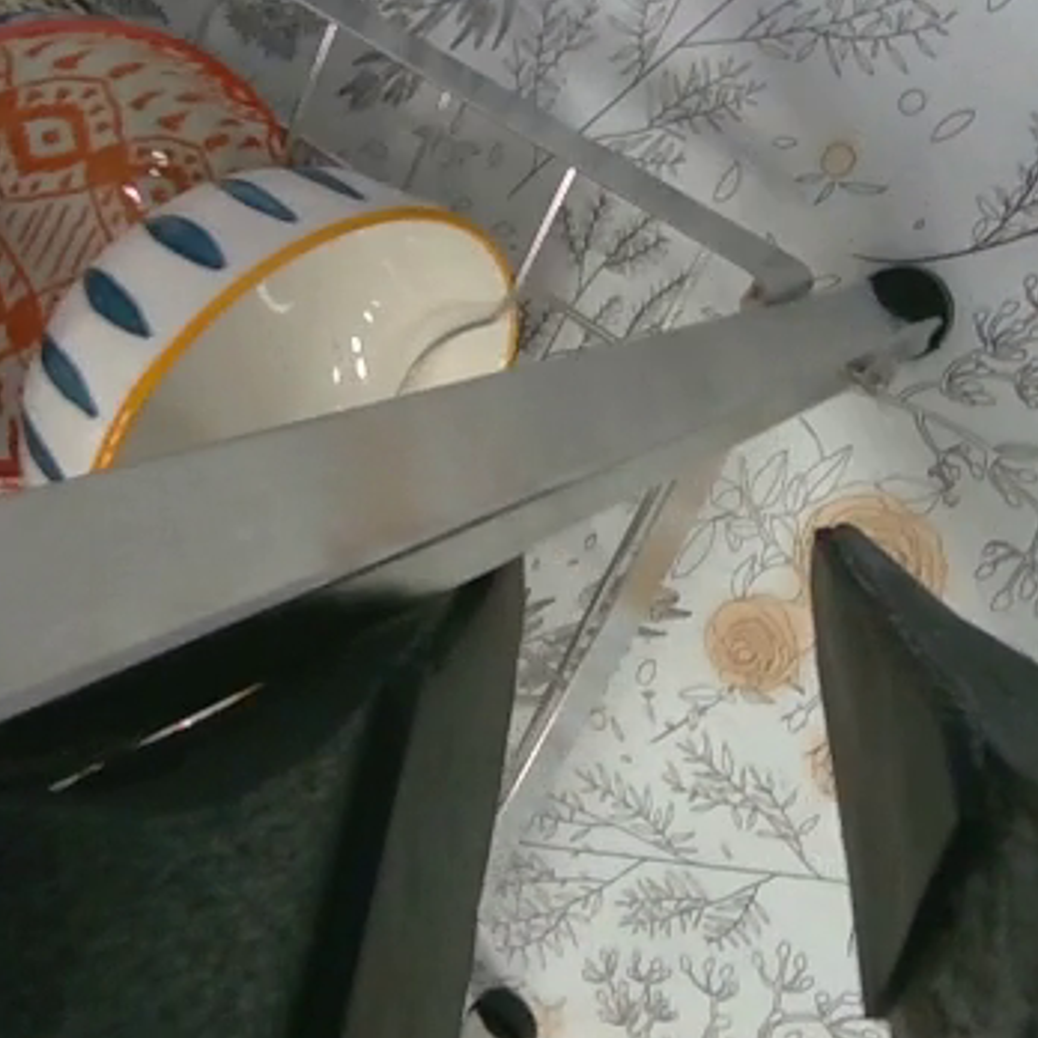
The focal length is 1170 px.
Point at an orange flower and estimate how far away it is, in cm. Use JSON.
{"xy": [759, 639], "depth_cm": 31.7}
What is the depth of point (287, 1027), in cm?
7.2
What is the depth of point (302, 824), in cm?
7.2
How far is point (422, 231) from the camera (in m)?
0.224
